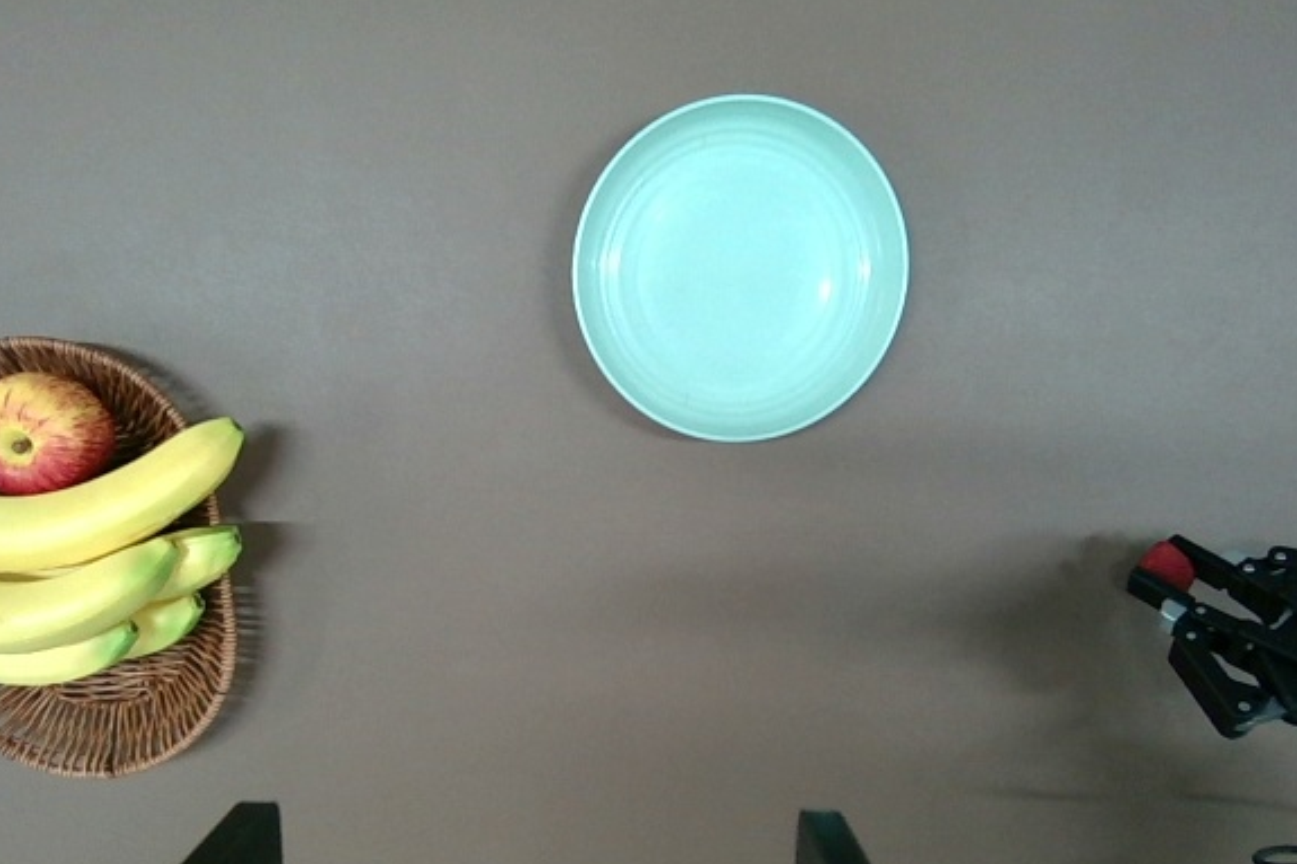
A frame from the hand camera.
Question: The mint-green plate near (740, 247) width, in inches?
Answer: 7.8 inches

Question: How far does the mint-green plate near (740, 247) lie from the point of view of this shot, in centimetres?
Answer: 53.2 centimetres

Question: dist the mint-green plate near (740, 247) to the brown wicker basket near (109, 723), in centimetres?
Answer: 50.9 centimetres

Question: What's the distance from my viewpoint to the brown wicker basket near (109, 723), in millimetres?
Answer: 572 millimetres

